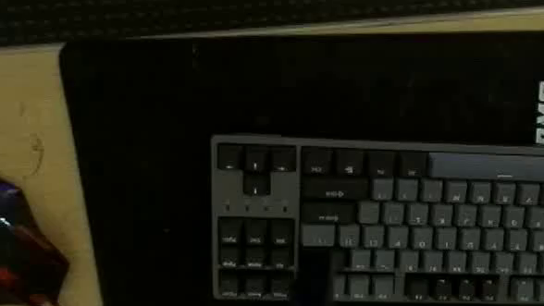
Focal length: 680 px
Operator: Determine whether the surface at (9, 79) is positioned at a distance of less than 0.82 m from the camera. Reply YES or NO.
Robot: YES
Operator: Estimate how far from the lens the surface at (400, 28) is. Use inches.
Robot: about 20.0 in
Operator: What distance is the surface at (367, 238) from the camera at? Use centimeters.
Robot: about 52.8 cm
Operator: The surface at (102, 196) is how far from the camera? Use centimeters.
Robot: about 57.1 cm
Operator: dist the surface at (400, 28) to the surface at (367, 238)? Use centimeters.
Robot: about 16.4 cm
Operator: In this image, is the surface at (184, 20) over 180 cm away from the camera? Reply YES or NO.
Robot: NO
